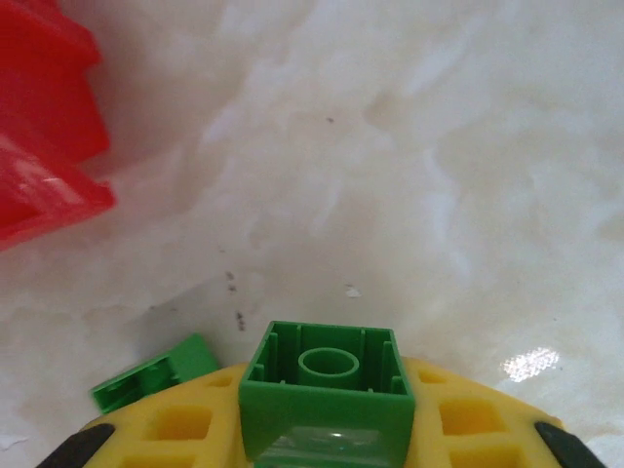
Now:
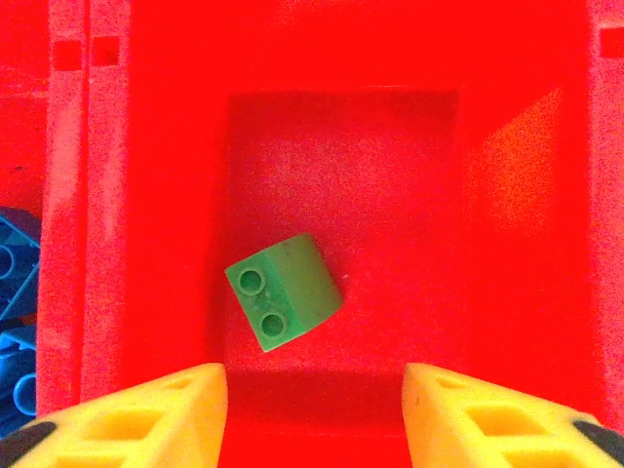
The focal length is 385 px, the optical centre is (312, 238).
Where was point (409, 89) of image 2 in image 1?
out of view
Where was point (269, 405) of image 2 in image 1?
out of view
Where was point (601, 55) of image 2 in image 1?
out of view
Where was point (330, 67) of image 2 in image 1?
out of view
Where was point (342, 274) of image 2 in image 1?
out of view
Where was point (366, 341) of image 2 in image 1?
out of view
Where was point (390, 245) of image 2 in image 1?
out of view
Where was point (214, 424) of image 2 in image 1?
on the gripper
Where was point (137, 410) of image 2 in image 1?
on the gripper
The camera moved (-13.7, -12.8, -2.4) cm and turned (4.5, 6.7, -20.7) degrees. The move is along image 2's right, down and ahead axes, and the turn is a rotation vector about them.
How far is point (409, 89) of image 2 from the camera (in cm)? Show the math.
In image 1: out of view, so can't triangulate
Depth by eye ≈ 15.7 cm
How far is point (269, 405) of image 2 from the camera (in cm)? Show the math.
In image 1: out of view, so can't triangulate
Depth by eye ≈ 15.6 cm
